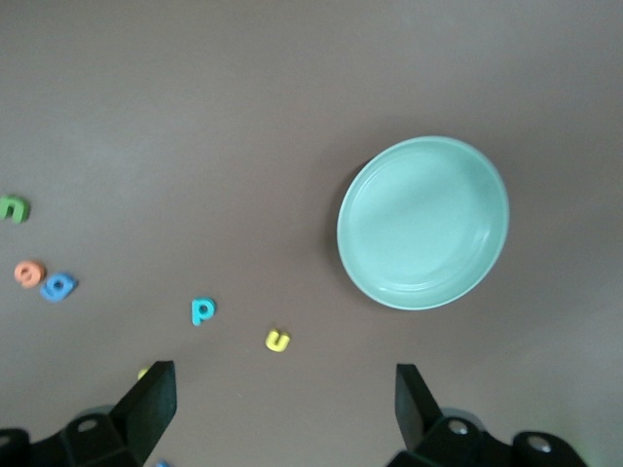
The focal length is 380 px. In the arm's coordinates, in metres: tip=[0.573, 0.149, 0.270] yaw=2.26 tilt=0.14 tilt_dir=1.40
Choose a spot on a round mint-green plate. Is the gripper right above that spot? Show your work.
Round mint-green plate: pixel (422, 221)
Where the gripper would land: (280, 235)
Offset right in the picture ≈ 0.166 m
Offset up in the picture ≈ 0.012 m
Picture right, in the arm's axes = (cos(yaw), sin(yaw)) = (cos(2.26), sin(2.26)) = (-0.636, 0.772)
Picture up, in the arm's axes = (-sin(yaw), cos(yaw)) = (-0.772, -0.636)
Move = offset right × picture right + offset up × picture up = 0.166 × (-0.636, 0.772) + 0.012 × (-0.772, -0.636) = (-0.115, 0.121) m
New position = tip + move = (0.573, 0.149) + (-0.115, 0.121) = (0.458, 0.270) m
Distance to move = √((-0.115)² + 0.121²) = 0.167 m
Lined up (within 0.02 m)? 0.167 ≥ 0.02, so no
